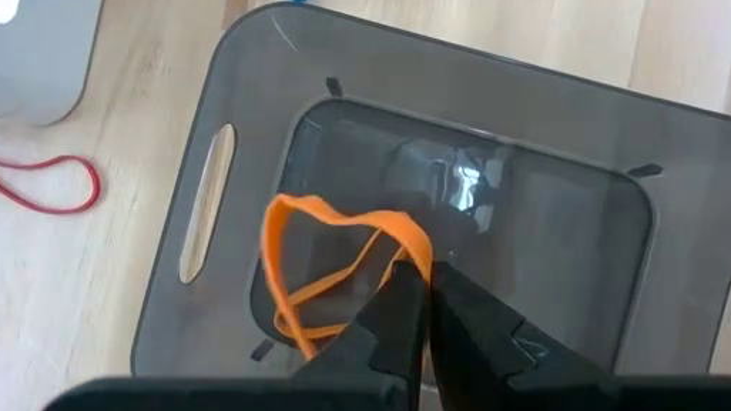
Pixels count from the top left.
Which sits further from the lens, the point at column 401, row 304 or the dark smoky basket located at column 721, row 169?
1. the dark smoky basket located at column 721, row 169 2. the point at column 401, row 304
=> 1
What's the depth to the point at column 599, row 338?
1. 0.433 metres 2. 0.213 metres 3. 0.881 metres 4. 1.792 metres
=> 2
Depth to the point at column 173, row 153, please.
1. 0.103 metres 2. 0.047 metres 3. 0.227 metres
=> 3
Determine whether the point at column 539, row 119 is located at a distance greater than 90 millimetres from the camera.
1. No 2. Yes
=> 2
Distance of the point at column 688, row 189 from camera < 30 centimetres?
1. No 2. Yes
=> 2
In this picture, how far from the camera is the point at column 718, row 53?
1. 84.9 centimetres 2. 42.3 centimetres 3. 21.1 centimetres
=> 3
